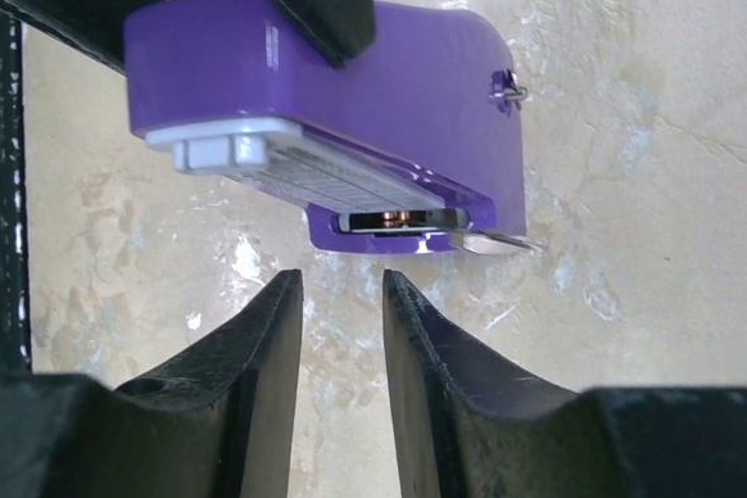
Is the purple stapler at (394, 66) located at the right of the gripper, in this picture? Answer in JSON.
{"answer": true}
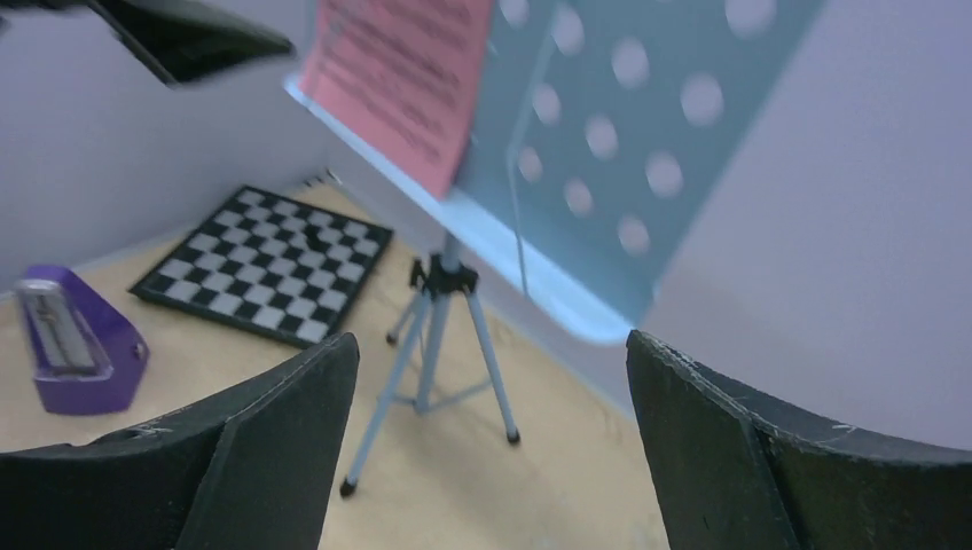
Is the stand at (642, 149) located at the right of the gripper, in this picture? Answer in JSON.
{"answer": true}
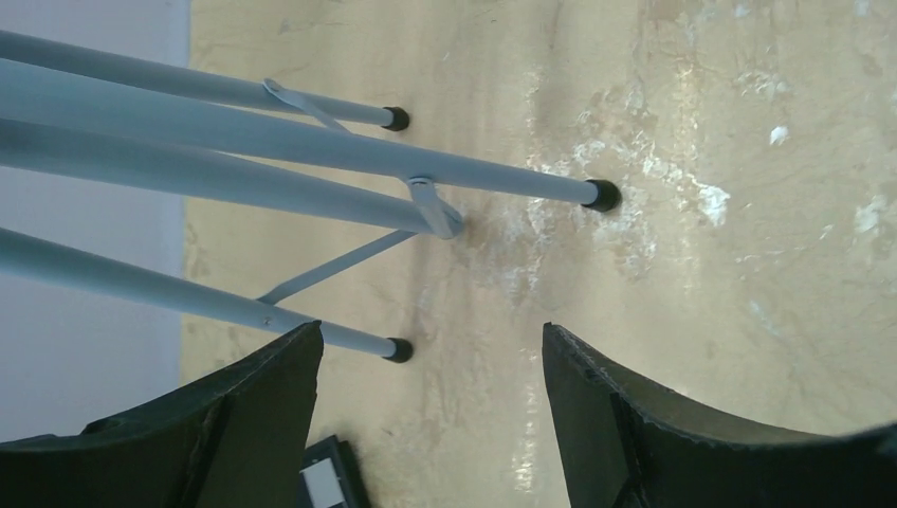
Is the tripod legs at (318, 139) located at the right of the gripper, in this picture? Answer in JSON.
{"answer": false}
